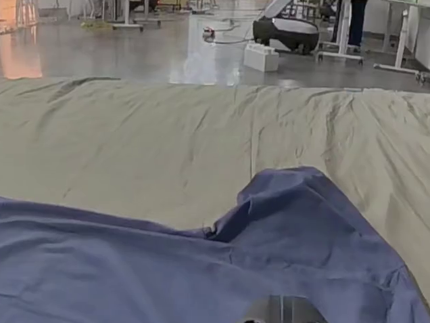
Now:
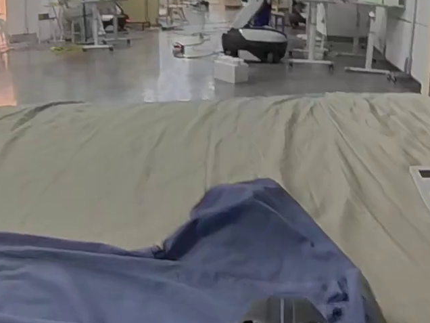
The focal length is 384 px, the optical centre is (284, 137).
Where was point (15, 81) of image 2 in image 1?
[43, 54]
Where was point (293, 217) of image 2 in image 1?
[341, 207]
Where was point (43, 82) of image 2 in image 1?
[71, 57]
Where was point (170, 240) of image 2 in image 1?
[222, 222]
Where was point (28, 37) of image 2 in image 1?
[58, 12]
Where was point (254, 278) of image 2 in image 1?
[305, 266]
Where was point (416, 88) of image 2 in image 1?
out of view
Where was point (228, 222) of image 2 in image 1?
[279, 207]
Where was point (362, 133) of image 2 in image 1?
[402, 131]
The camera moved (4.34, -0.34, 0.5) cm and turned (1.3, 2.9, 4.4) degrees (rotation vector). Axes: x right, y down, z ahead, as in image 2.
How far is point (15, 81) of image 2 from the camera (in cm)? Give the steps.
In image 1: (43, 54)
Lens distortion: too large to triangulate
Depth by eye ≈ 357.3 cm
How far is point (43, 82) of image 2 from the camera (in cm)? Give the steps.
In image 1: (71, 57)
Lens distortion: too large to triangulate
Depth by eye ≈ 351.4 cm
